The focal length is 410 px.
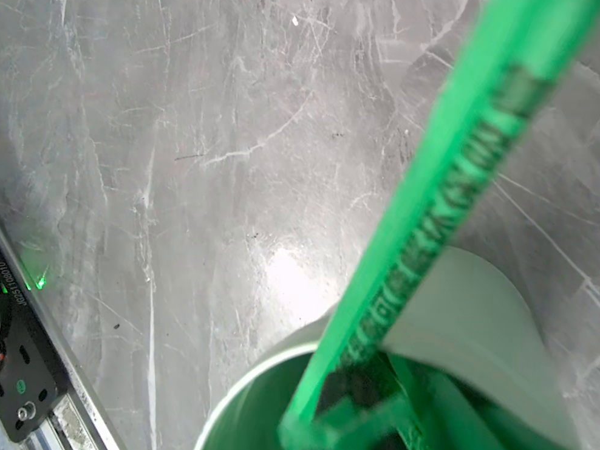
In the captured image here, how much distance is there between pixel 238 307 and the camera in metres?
0.301

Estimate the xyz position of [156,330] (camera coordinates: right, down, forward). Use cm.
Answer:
(-10.6, 7.1, 33.3)

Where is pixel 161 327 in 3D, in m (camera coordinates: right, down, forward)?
(-0.102, 0.068, 0.331)

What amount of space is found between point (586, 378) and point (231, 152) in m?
0.247

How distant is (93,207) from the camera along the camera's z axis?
0.353 metres

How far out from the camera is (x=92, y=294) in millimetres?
359

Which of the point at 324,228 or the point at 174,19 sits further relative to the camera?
the point at 174,19

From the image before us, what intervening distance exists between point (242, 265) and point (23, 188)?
0.232m

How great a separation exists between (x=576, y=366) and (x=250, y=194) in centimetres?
21.4

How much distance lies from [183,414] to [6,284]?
19.6cm

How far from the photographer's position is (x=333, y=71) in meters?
0.258

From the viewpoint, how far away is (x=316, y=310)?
0.276 m

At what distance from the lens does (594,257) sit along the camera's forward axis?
0.206 meters

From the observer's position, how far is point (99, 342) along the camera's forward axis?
1.175 ft

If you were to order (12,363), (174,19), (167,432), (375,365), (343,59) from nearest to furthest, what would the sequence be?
(375,365)
(343,59)
(174,19)
(167,432)
(12,363)

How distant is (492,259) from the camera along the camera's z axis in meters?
0.227

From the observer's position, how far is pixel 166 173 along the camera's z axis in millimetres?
320

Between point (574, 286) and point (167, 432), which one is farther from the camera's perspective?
point (167, 432)

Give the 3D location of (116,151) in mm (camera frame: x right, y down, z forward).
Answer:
(-147, -58, 340)

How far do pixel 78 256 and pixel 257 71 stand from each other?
0.212 m

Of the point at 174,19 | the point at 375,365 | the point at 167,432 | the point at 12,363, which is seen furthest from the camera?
the point at 12,363

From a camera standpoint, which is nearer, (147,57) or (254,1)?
(254,1)

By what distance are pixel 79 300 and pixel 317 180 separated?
0.230m
